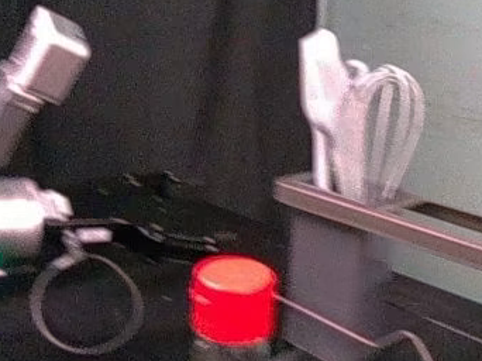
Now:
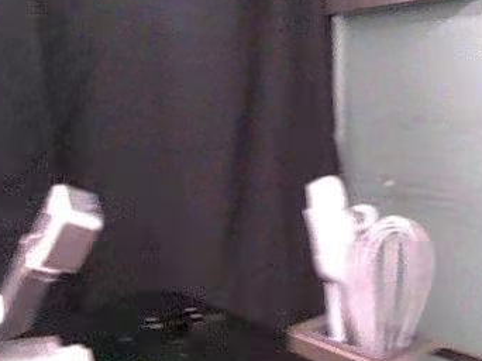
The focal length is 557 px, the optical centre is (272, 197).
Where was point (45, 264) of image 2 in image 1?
[28, 90]
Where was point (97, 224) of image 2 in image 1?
[84, 53]
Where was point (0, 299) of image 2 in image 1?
out of view
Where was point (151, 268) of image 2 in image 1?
[121, 152]
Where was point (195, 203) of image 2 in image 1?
[169, 88]
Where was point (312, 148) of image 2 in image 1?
[291, 42]
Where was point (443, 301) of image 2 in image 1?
hidden
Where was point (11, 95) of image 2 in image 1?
out of view
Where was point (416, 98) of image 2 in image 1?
out of view
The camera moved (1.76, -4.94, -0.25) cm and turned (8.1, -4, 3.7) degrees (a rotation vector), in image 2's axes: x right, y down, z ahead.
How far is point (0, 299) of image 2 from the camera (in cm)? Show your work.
Same point in image 1: out of view, so can't triangulate
Estimated depth ≈ 36.1 cm
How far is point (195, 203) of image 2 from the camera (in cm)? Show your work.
Same point in image 1: (169, 88)
Lens distortion: small
Without the rotation = (169, 88) rotated by (-8.1, 4, -3.7) degrees = (206, 174)
Disparity in y = 174 − 203 = -29 px
Pixels from centre = 174 − 197 = -23 px
Depth = (focal length × move down − pixels from centre × move ahead) ÷ disparity = (557 × (-4.94) − (-23) × (-0.25)) ÷ (-29) = (-2751.58 − 5.75) ÷ (-29) = -2757.33 ÷ (-29) = 95.1 cm
